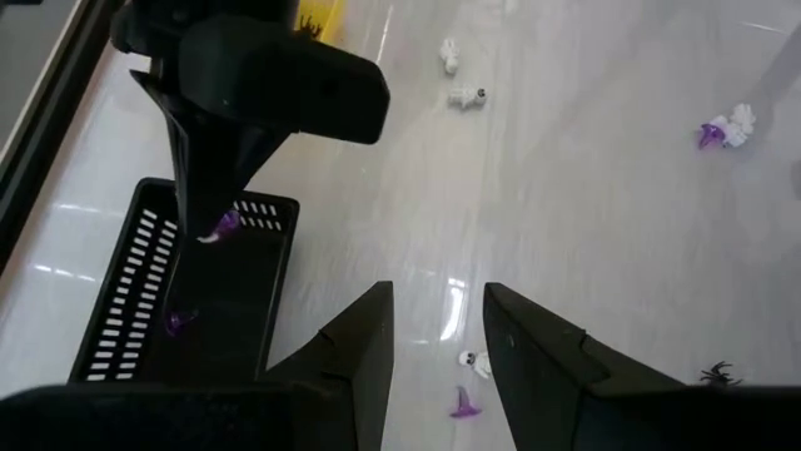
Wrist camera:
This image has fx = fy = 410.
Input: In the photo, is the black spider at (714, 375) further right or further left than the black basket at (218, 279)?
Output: right
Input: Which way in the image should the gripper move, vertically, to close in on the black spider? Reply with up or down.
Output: down
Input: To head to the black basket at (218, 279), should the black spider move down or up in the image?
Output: up
